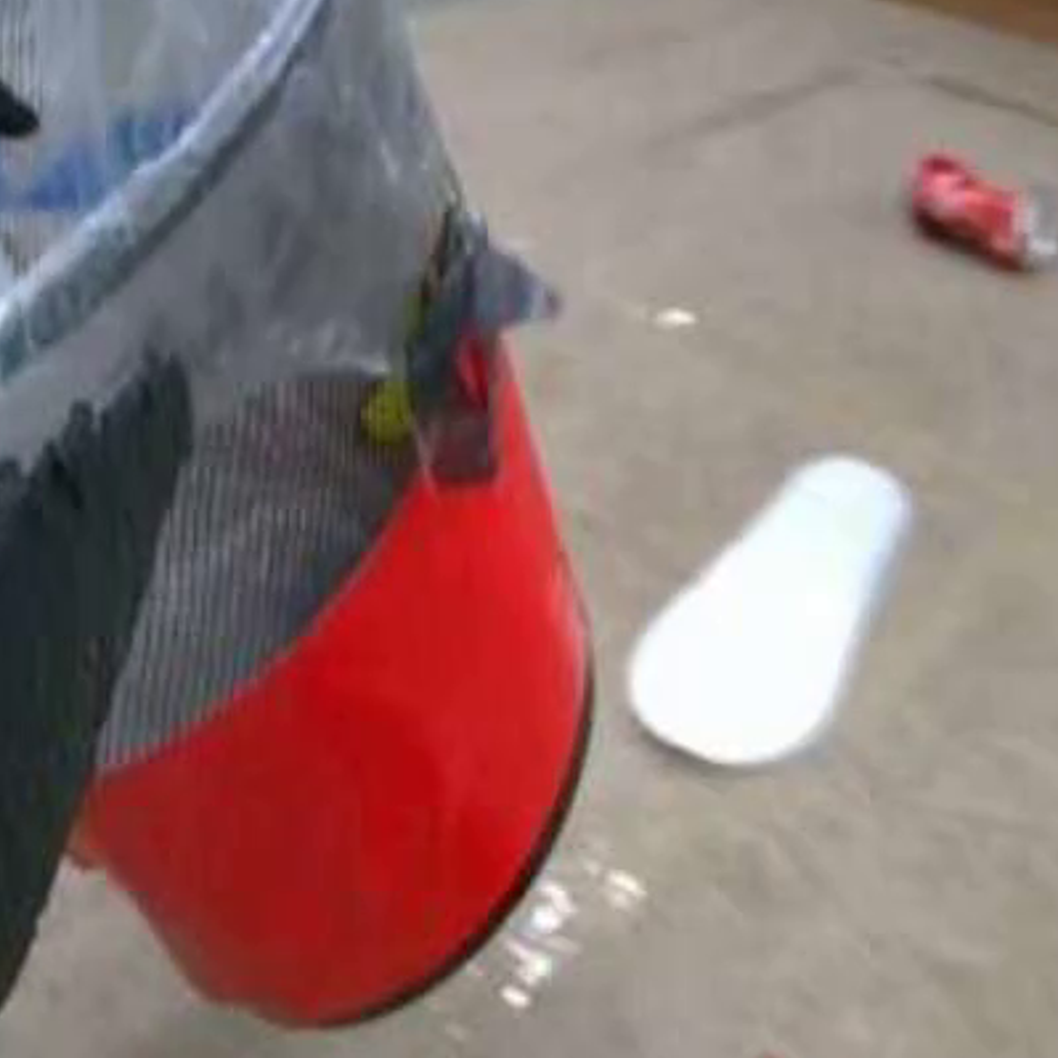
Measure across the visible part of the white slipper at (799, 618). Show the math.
Physical span ≈ 10.0 cm
Endpoints: (700, 576), (861, 644)
Apparent span = sqrt((861 - 700)^2 + (644 - 576)^2) = 175 px
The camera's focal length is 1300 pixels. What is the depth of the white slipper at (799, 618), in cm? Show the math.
Distance = focal length * physical span / apparent span = 1300 * 10.0 / 175 = 74.3 cm
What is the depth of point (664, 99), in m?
1.512
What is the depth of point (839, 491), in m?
0.860
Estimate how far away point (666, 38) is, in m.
1.704
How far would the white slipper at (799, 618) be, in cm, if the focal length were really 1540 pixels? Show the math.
Distance = focal length * physical span / apparent span = 1540 * 10.0 / 175 = 88.0 cm
